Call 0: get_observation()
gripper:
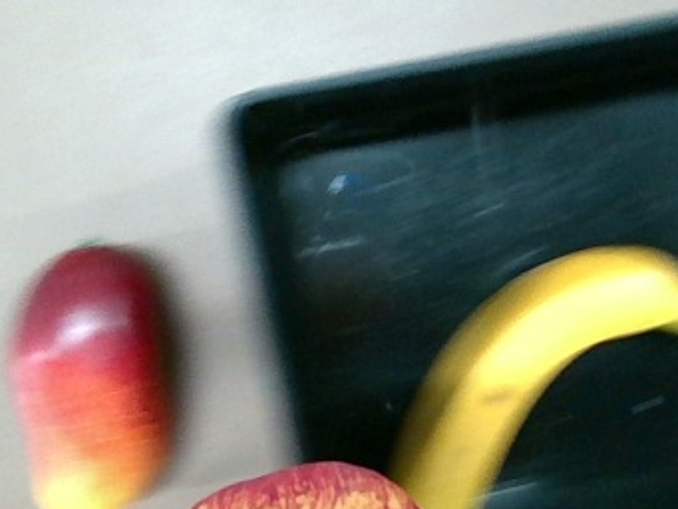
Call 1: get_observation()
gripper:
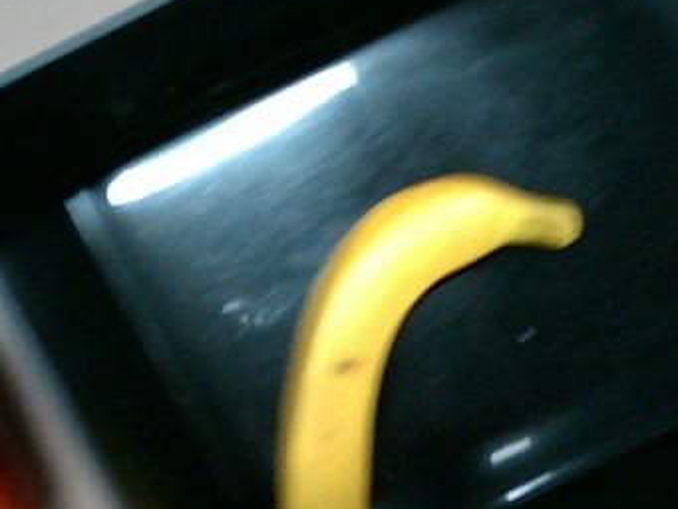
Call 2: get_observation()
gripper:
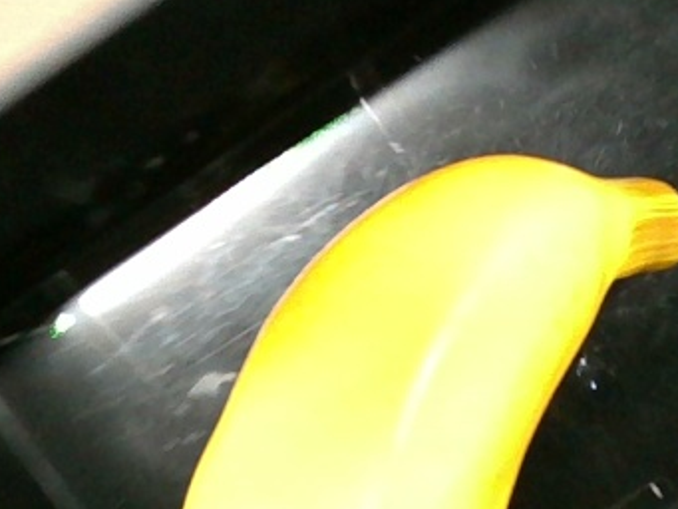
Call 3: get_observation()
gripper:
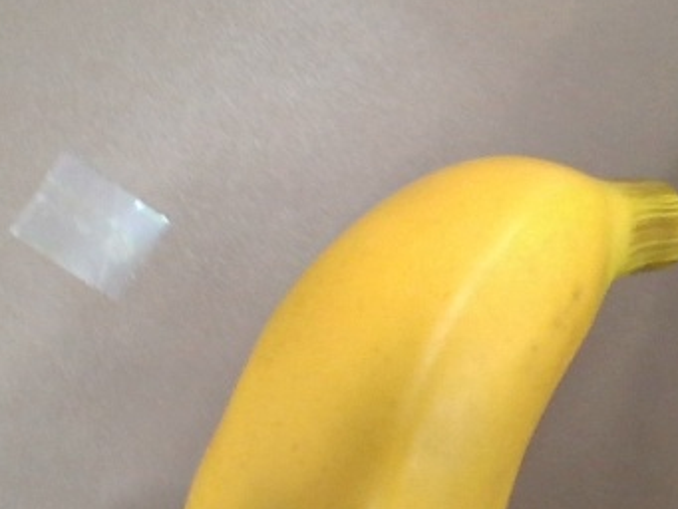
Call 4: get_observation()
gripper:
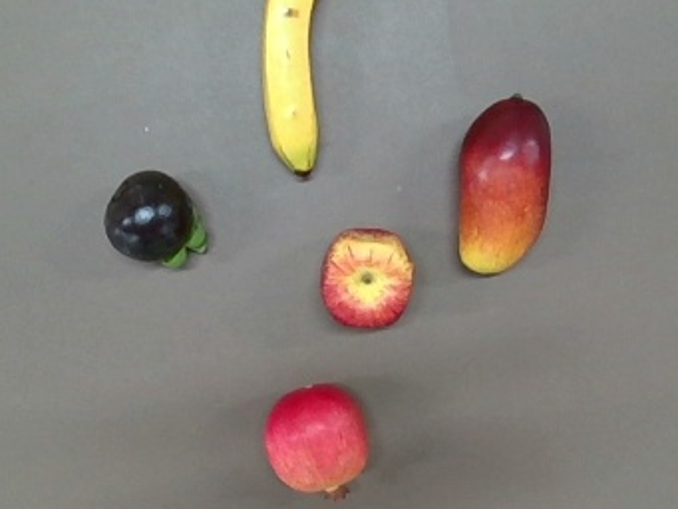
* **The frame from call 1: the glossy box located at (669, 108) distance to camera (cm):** 33.2
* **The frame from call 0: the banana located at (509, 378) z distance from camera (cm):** 31.4
